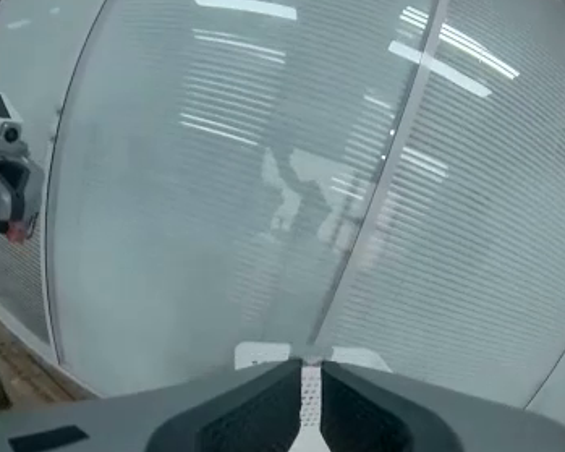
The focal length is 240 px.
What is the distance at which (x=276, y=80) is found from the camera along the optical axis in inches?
23.95

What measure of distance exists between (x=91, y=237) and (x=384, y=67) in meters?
1.07

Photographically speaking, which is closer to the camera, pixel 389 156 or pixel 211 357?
pixel 389 156

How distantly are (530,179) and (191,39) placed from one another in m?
1.10

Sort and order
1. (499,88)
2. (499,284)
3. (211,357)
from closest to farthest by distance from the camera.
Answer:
(499,88), (499,284), (211,357)

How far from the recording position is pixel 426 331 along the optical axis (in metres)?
0.65

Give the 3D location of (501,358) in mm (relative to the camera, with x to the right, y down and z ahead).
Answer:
(812, 496, 623)

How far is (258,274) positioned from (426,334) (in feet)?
1.87

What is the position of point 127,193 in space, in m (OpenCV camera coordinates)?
(-0.493, -0.106, 0.722)

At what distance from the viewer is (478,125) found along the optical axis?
1.752 feet

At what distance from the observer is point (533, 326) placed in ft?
1.91

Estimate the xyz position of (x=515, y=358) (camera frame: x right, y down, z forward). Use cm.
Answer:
(89.3, 51.1, 61.3)

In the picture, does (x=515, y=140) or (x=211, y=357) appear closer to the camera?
(x=515, y=140)

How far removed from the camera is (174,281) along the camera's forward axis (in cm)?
74.2

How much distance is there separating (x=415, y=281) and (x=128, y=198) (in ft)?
2.99

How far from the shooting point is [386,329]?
668 mm

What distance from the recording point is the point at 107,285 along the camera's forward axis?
2.558 feet

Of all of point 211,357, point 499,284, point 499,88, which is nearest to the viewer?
point 499,88

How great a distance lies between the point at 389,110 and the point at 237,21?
1.639 ft

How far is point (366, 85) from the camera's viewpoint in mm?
574

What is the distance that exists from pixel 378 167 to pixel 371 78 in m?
0.24

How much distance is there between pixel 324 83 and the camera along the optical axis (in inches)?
23.26
